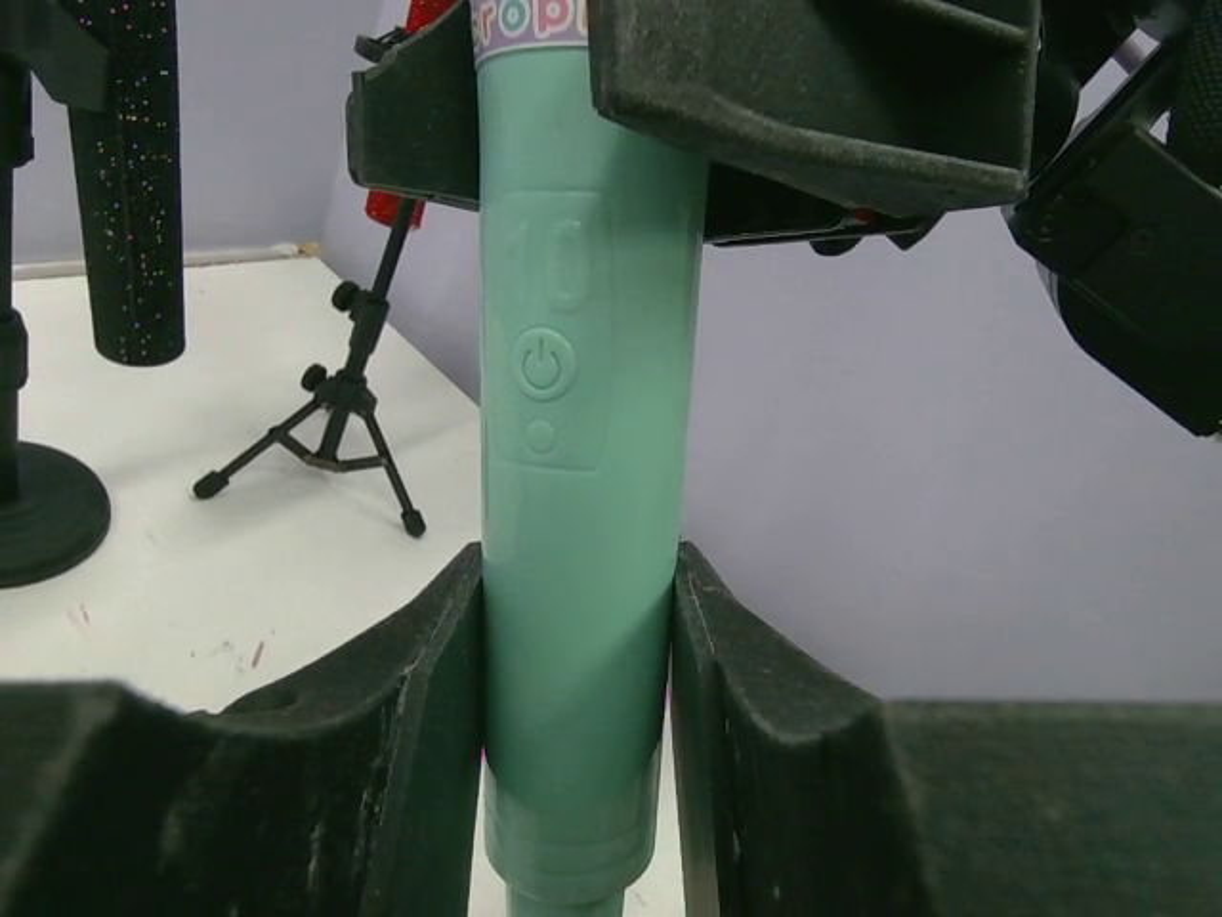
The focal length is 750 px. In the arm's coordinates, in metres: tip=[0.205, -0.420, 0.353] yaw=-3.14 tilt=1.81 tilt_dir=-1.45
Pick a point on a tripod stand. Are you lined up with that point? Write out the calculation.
Tripod stand: pixel (340, 392)
Where the gripper would land, going straight down: (584, 561)
Error right in the image ~ -0.096 m
Error up in the image ~ 0.353 m
Image right, in the arm's axes = (cos(yaw), sin(yaw)) = (cos(-3.14), sin(-3.14)) = (-1.000, -0.002)
Image up, in the arm's axes = (-sin(yaw), cos(yaw)) = (0.002, -1.000)
Move = error right * image right + error up * image up = -0.096 * (-1.000, -0.002) + 0.353 * (0.002, -1.000) = (0.097, -0.353) m
New position = tip + move = (0.205, -0.420) + (0.097, -0.353) = (0.302, -0.773) m
Length of the move = sqrt(0.097**2 + (-0.353)**2) = 0.366 m
Lined up (within 0.02 m)? 0.366 >= 0.02, so no
